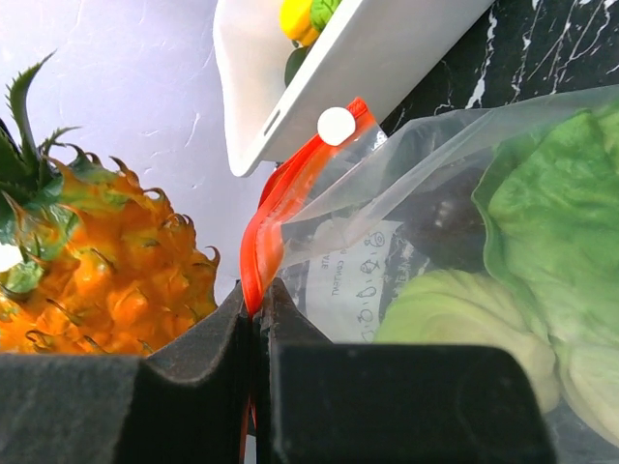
Input: Depth to the point at (312, 90), please.
(A) 38.9 cm (B) 21.2 cm
Output: (A)
Input: What's the depth to the point at (98, 240)?
(A) 6.1 cm (B) 15.1 cm (C) 3.9 cm (D) 9.6 cm
Output: (B)
Input: Quick one: the point at (543, 28) or the point at (182, 73), which is farther out from the camera?
(A) the point at (543, 28) (B) the point at (182, 73)
Output: (B)
Input: Tell me the distance from the camera to the point at (6, 286).
(A) 39.2 cm (B) 65.7 cm (C) 23.4 cm (D) 14.0 cm
Output: (D)
Input: Give me the depth of the point at (206, 272).
(A) 26.7 cm (B) 19.0 cm
Output: (B)
Input: Compute the depth of the point at (414, 58) in camera coordinates.
(A) 23.0 cm (B) 40.6 cm
Output: (B)
